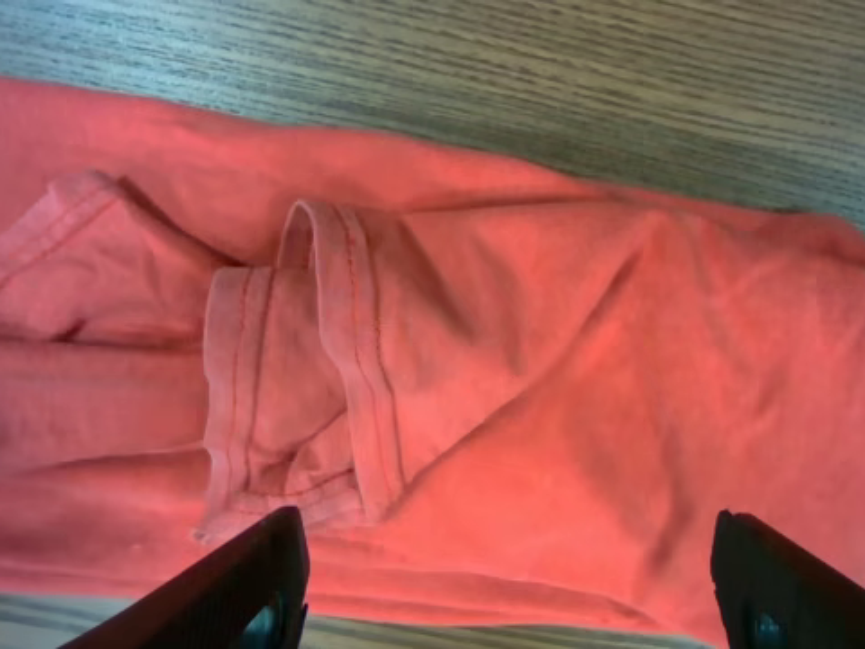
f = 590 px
side offset from the gripper to the red cloth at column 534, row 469 - 0.3 centimetres right
TCP to the red cloth along tool axis - 8.6 centimetres
